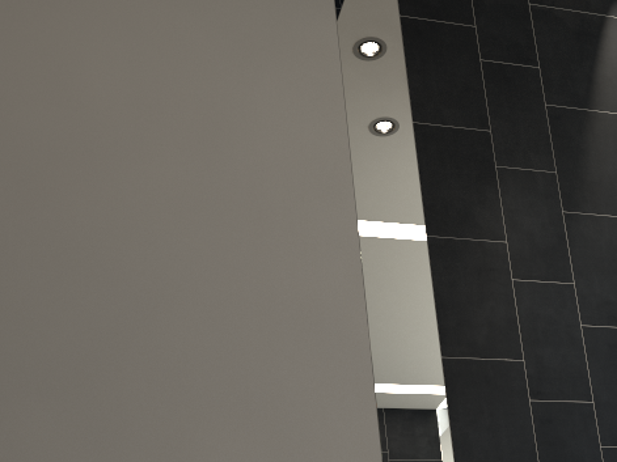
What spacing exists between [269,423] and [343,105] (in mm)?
1527

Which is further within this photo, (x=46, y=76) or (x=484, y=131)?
(x=484, y=131)

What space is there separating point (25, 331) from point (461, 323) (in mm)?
1704

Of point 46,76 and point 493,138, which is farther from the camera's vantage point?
point 493,138

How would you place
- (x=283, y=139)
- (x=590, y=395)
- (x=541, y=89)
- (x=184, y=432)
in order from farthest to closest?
(x=541, y=89)
(x=283, y=139)
(x=590, y=395)
(x=184, y=432)

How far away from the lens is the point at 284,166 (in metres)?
4.89

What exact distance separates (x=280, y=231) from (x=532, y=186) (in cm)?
120

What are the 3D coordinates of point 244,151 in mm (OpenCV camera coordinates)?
(-253, -304, 4882)

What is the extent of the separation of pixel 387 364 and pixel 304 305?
0.40m

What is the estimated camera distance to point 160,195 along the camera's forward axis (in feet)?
15.4

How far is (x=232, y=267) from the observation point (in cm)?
459

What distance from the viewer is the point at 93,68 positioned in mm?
4913

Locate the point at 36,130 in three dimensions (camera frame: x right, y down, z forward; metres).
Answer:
(-1.03, -0.35, 4.70)

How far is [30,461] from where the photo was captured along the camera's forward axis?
400 centimetres

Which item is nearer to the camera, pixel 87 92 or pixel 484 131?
pixel 87 92

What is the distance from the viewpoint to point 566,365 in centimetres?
471

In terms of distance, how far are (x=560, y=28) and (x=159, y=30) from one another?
6.20ft

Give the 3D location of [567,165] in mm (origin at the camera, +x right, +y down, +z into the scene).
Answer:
(1172, -296, 5258)

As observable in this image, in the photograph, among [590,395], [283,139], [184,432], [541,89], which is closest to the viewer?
[184,432]

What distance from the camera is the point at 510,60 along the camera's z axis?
5486 millimetres

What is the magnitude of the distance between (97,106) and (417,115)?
1346 millimetres

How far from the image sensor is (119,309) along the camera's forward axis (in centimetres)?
438

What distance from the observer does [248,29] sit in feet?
17.1
